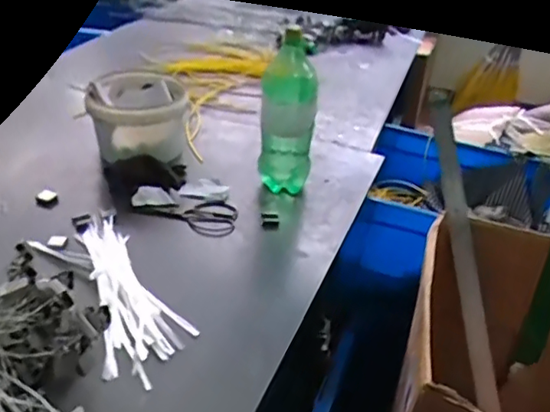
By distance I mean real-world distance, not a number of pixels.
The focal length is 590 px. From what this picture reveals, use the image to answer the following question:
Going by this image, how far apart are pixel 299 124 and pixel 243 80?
1.283ft

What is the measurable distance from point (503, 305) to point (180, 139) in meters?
0.666

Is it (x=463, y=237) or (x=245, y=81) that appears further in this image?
(x=245, y=81)

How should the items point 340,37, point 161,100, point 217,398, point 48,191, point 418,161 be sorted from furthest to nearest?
point 340,37 > point 418,161 > point 161,100 > point 48,191 > point 217,398

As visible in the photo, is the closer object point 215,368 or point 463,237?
point 215,368

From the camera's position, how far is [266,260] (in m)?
0.985

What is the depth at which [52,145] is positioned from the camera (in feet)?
4.059

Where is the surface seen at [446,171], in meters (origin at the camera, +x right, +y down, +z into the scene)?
(0.302, -0.060, 1.035)

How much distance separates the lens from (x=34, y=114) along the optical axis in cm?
138.3

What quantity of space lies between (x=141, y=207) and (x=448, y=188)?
0.545 metres

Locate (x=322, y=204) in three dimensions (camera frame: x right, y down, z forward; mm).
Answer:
(84, -3, 1042)

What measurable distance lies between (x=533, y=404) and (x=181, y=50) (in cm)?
113.7

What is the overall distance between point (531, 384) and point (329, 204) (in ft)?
1.802

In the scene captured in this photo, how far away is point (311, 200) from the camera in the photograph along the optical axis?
1.053 meters

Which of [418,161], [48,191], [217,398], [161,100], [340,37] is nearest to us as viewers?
[217,398]

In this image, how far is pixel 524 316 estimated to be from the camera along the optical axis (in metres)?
1.065

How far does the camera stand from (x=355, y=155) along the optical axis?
1149mm

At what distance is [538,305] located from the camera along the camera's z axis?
3.399 ft

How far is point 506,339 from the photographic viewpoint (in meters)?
1.112

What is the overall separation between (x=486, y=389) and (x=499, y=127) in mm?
501

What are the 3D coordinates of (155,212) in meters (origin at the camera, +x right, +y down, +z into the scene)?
(-0.203, 0.011, 0.993)

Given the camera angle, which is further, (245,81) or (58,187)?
(245,81)

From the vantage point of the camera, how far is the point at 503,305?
3.505 ft
